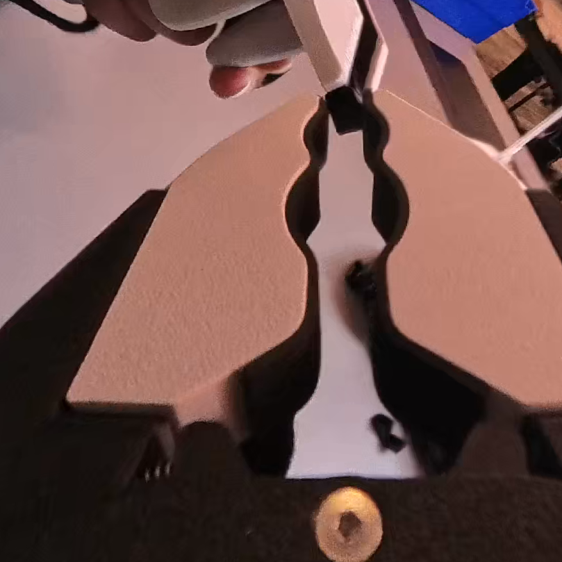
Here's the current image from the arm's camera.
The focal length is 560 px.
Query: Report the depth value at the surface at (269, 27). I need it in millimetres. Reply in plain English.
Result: Approximately 172 mm.
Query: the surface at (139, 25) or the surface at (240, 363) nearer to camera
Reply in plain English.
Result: The surface at (240, 363) is closer to the camera.
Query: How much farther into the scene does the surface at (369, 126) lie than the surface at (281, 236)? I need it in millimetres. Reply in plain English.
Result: 28 mm farther.
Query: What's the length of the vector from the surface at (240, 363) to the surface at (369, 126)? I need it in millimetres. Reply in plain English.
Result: About 65 mm apart.
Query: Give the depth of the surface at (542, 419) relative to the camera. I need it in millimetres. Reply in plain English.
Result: Roughly 65 mm from the viewpoint.
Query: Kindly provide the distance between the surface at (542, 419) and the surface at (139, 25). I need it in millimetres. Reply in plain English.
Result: 193 mm
